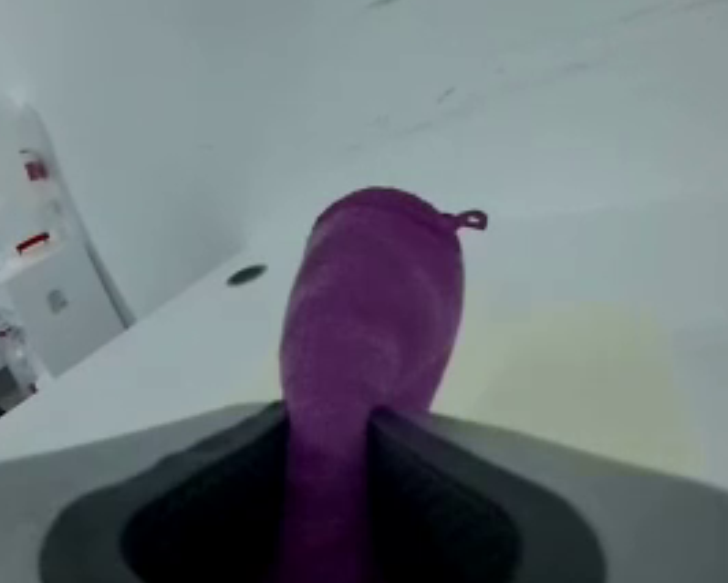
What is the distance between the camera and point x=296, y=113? 56.9 centimeters
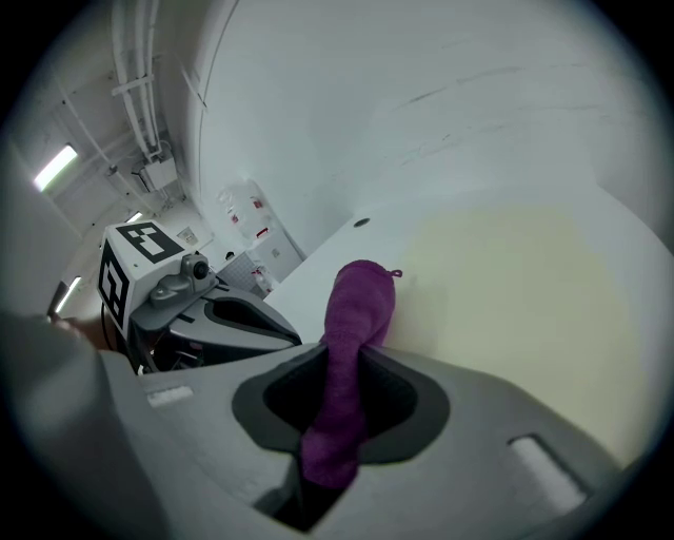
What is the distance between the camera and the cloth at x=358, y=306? 10.9 centimeters
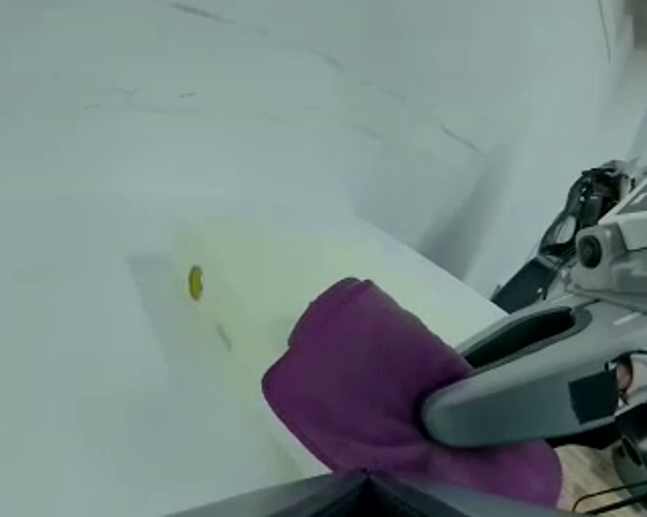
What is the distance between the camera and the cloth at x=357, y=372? 11.8 centimeters
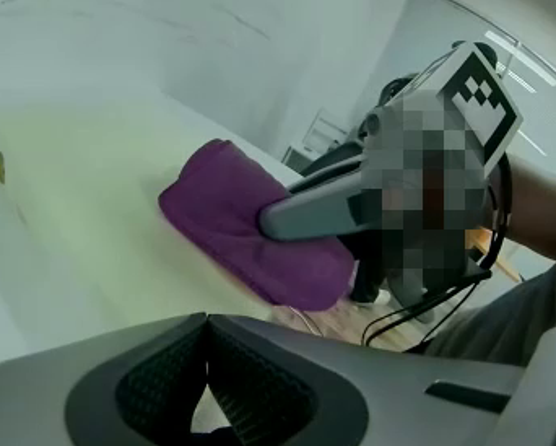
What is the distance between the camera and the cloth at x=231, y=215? 16.7 centimeters
